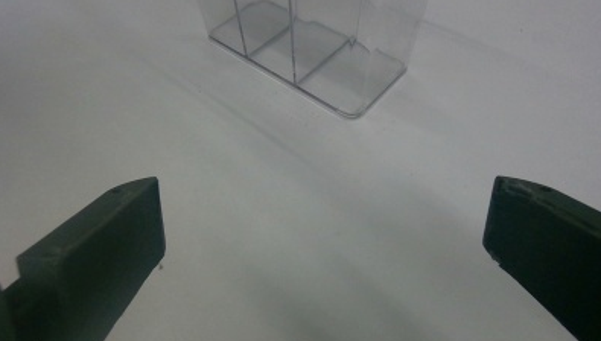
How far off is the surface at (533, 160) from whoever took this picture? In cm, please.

16.3

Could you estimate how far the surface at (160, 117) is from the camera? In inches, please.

7.5

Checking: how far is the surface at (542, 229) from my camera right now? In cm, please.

7.1

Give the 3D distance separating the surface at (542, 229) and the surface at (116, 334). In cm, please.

14.5

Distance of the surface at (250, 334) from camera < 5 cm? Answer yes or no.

no

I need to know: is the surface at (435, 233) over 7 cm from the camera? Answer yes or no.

yes

